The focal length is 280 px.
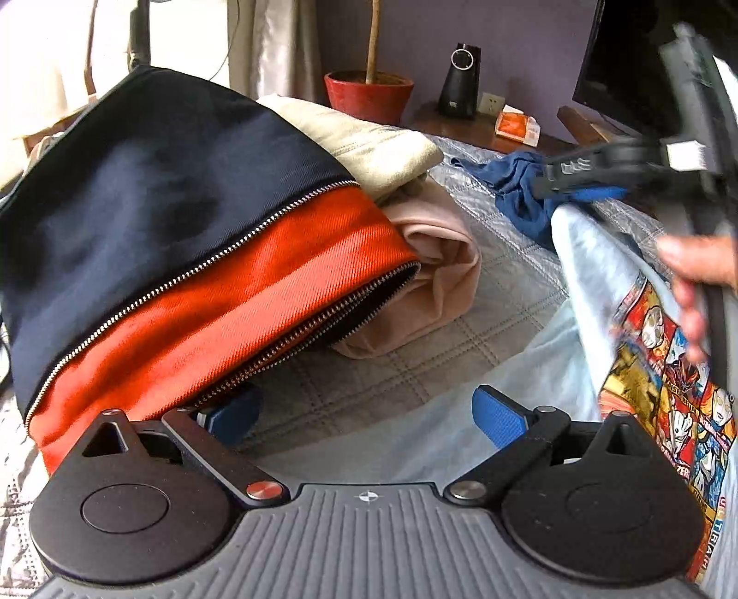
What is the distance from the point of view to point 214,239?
0.116 m

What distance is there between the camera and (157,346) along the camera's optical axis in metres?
0.095

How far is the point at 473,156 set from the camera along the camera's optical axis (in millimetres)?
344

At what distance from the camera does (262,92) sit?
2.389 feet

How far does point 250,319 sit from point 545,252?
0.245 metres

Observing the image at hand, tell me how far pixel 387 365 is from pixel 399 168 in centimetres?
10.6

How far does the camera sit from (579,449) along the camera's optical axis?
0.234ft

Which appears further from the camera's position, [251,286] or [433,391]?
[433,391]

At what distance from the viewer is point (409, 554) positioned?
0.040 meters

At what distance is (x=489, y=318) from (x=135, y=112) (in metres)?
0.254

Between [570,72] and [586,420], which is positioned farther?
[570,72]

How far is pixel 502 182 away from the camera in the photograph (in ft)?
0.935

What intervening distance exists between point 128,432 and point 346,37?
1.293m

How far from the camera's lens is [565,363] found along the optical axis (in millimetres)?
166

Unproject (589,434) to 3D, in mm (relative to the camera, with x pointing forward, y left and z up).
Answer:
(70, -67, -40)

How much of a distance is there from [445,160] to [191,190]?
292 mm

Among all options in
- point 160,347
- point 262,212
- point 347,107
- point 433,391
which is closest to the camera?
point 160,347

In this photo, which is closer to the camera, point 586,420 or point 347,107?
point 586,420

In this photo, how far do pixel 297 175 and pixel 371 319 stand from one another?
0.272ft

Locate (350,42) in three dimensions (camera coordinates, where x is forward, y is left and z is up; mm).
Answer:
(870, 59, 964)

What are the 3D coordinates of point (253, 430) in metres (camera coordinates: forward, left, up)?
(0.135, 0.055, -0.063)

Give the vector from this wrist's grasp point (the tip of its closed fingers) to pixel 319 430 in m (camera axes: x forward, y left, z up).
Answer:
(0.008, 0.022, -0.027)

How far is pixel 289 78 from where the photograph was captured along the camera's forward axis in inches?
27.95

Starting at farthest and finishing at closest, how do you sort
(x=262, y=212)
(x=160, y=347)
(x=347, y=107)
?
1. (x=347, y=107)
2. (x=262, y=212)
3. (x=160, y=347)

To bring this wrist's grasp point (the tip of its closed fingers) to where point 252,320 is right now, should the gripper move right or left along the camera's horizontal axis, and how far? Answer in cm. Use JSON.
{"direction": "left", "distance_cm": 4.0}

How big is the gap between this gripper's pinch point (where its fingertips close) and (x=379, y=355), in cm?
3.8

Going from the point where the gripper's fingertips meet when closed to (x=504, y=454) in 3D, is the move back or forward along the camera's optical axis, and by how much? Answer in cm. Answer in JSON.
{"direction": "back", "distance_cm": 6.4}
